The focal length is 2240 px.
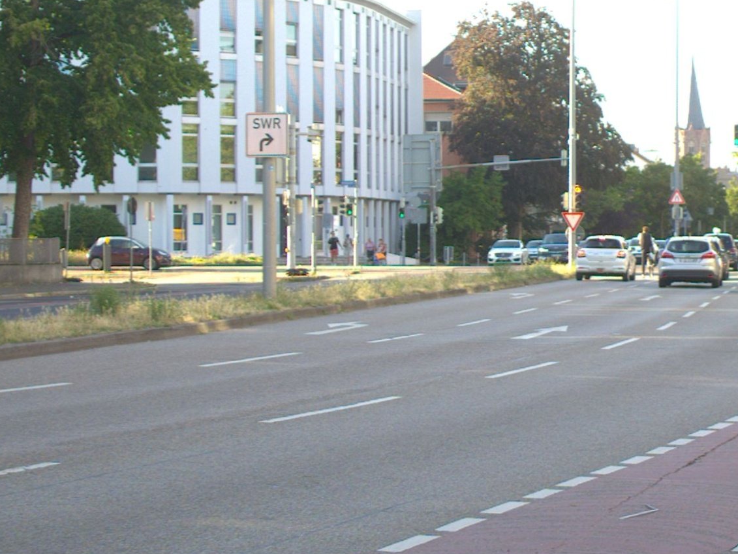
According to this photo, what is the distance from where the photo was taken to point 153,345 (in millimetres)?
27925

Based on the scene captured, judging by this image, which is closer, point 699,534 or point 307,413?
point 699,534

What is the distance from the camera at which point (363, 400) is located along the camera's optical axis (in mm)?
19469

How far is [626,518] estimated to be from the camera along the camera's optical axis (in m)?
11.6

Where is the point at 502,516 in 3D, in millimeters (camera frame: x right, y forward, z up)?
(699, 11694, -1242)

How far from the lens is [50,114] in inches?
2648

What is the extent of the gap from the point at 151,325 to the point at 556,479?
1644 cm

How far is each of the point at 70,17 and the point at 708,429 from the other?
56035mm

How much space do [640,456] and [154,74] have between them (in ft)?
176

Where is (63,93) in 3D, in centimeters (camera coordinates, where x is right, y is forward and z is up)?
(-918, 6758, 548)

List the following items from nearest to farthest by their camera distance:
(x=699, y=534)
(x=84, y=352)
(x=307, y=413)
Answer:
(x=699, y=534)
(x=307, y=413)
(x=84, y=352)

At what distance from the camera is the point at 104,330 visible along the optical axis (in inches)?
1087

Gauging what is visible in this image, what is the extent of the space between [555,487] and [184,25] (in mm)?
56247

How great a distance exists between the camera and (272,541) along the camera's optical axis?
1069cm

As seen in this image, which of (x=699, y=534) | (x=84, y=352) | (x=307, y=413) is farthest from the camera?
(x=84, y=352)

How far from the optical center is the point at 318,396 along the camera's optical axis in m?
20.0

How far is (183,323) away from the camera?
30216 mm

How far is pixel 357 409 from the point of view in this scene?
18.5 m

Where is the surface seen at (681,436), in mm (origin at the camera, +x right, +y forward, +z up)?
(2306, 16431, -1169)

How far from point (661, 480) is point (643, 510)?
1.46 metres

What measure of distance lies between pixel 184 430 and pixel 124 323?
12524 mm
